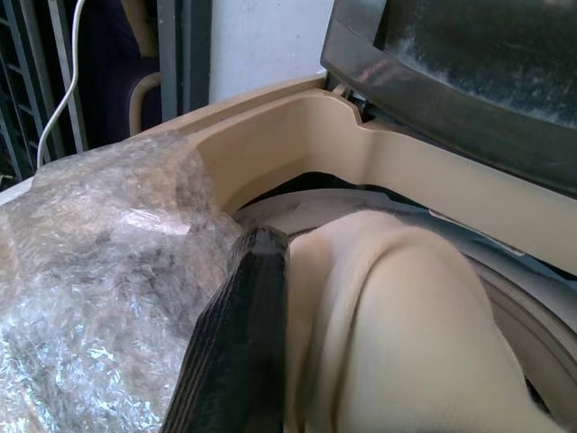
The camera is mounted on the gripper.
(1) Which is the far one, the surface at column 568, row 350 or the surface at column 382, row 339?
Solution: the surface at column 568, row 350
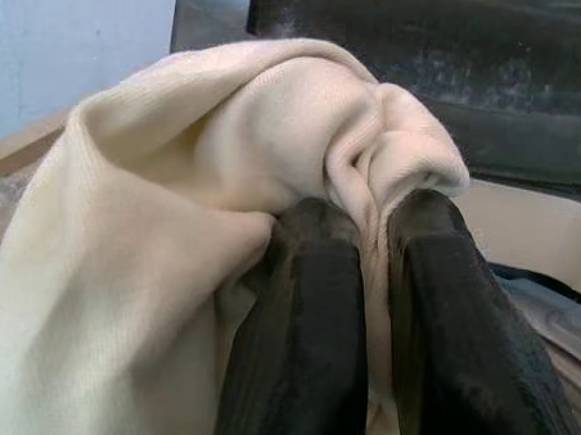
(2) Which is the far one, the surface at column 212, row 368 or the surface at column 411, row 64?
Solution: the surface at column 411, row 64
